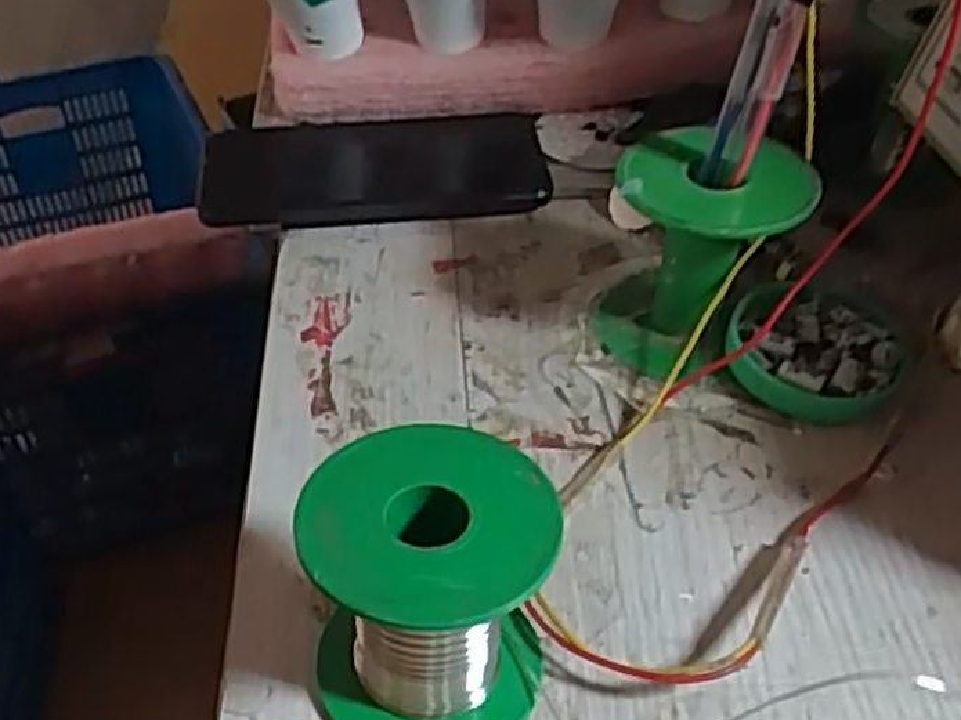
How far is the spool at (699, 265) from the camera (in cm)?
38.9
